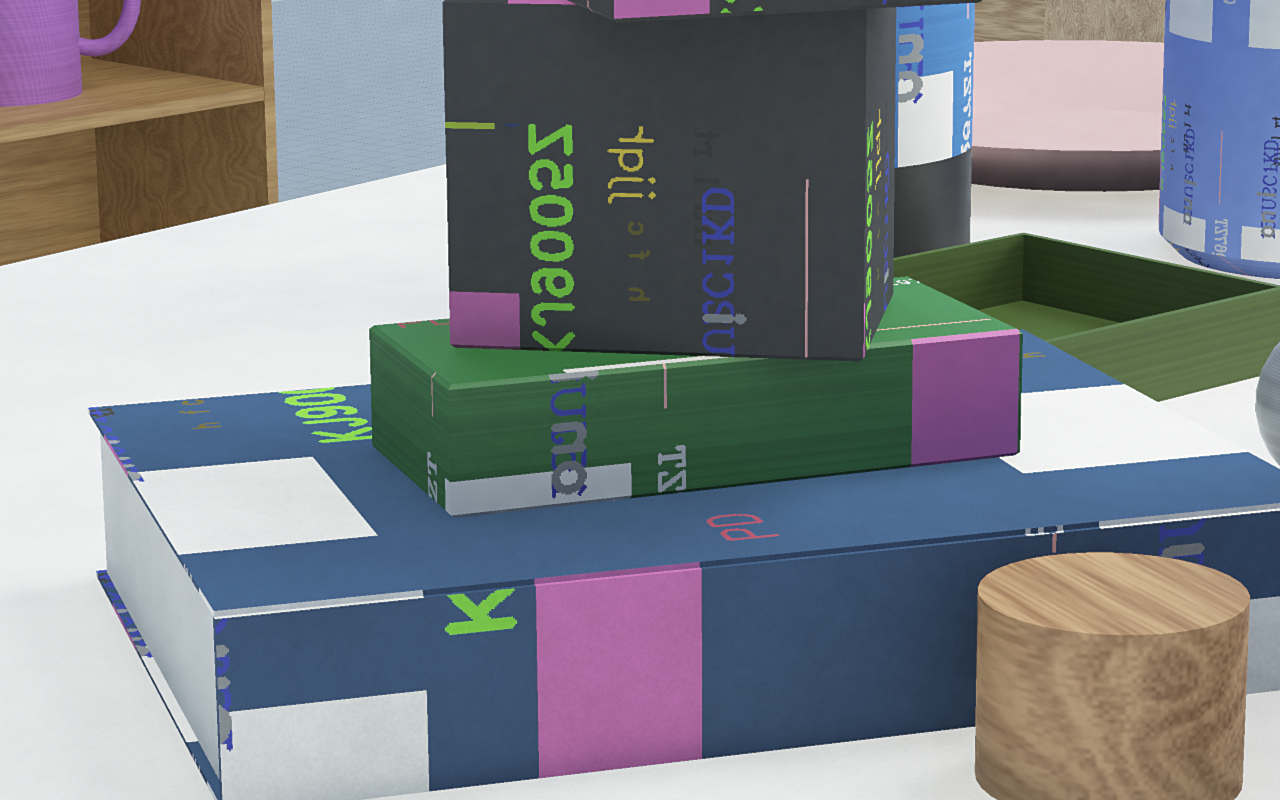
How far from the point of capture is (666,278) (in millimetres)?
606

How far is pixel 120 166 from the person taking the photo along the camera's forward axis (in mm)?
2103

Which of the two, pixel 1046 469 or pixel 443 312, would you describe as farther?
pixel 443 312

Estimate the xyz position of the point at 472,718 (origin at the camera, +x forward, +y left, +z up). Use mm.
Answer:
(564, 28, -53)

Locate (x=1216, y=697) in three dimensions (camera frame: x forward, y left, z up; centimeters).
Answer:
(54.8, -9.3, -4.8)

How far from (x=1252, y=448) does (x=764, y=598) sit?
0.227 meters

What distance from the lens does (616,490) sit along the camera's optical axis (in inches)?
23.85

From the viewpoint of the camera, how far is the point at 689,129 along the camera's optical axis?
0.598 m

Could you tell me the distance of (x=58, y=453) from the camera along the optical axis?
30.39 inches

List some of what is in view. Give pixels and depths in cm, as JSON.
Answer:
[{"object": "cylinder", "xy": [1110, 679], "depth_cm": 54.2}]

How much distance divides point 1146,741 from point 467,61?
0.170 m

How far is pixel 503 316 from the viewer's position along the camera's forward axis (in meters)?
0.613

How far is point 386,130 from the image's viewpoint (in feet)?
17.243

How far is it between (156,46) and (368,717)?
5.053 feet

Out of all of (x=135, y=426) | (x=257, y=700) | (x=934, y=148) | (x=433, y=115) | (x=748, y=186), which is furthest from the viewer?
(x=433, y=115)

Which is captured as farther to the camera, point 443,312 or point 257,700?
point 443,312

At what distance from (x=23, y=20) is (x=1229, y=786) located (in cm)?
146.5

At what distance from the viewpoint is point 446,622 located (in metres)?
0.559
